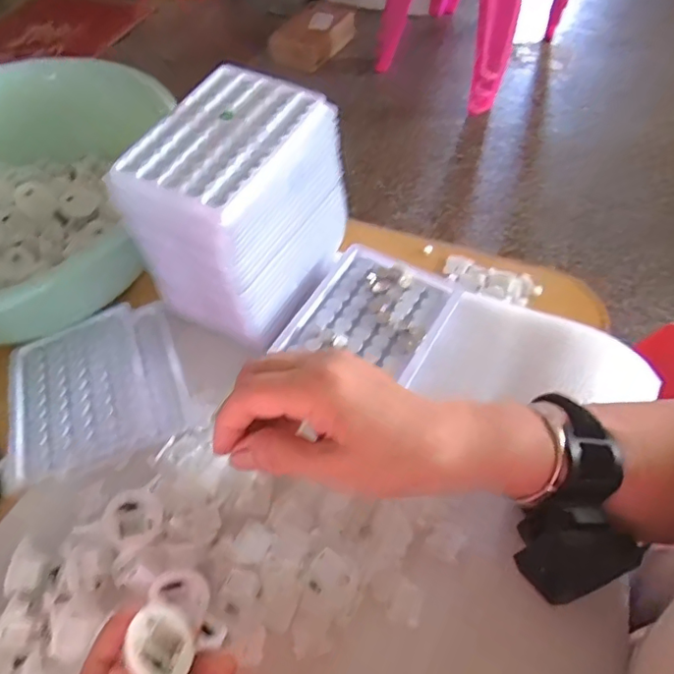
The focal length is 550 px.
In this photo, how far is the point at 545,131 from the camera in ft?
5.656

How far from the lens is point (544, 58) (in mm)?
2016

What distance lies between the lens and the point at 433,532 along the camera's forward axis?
0.331 meters

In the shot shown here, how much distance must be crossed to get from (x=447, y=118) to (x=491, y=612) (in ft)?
5.697

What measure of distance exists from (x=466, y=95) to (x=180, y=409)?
1.667m

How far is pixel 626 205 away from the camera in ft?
5.198

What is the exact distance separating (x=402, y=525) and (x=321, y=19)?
82.24 inches

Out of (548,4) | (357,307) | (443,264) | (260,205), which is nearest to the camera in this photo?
(260,205)

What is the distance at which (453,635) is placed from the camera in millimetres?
303

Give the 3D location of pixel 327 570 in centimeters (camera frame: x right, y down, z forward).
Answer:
(-0.5, 13.1, 30.8)

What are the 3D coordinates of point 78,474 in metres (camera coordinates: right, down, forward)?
(-0.167, 0.088, 0.355)

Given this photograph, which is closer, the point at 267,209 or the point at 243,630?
the point at 243,630

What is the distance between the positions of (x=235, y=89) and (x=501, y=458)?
288mm

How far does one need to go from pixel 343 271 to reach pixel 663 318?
1.169 m

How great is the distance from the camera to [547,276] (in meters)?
0.448

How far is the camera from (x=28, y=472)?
35.6cm

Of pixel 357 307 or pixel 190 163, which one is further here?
pixel 357 307

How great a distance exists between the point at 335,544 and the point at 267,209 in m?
0.209

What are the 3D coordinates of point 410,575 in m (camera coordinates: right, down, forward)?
(0.042, 0.137, 0.316)

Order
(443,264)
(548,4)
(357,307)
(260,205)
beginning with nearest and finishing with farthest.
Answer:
(260,205) → (357,307) → (443,264) → (548,4)

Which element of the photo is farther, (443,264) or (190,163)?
(443,264)

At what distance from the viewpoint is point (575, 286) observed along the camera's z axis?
442 mm

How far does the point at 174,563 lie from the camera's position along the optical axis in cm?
31.2
